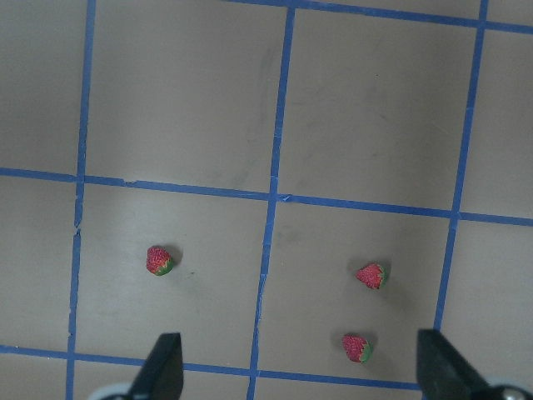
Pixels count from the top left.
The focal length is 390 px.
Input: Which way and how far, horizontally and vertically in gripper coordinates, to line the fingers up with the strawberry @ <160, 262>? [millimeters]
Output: left 147 millimeters, then down 50 millimeters
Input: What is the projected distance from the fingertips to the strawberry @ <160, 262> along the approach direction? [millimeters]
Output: 308 millimeters
